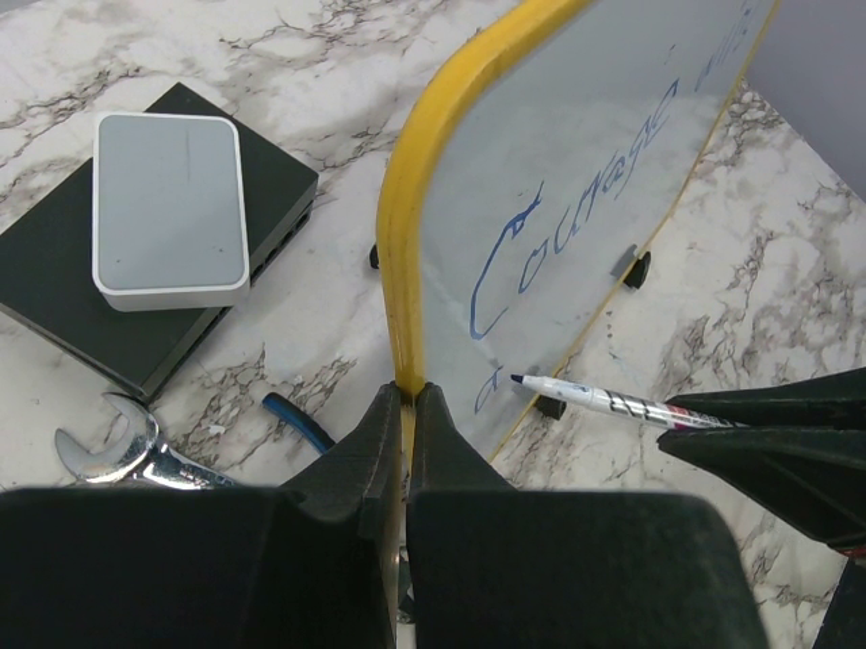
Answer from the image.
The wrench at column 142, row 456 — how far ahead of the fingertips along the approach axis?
0.049 m
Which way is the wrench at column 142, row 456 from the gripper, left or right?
left
